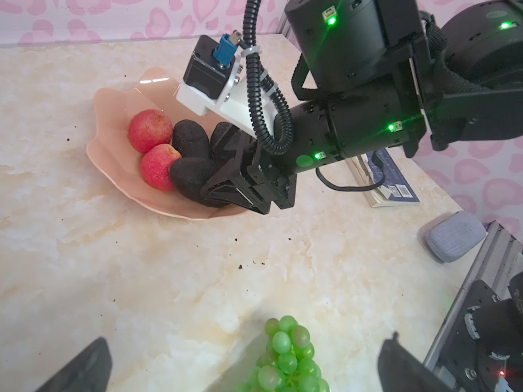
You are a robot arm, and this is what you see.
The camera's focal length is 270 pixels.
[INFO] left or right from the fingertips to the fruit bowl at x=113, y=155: left
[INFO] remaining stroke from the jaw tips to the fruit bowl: 26.3cm
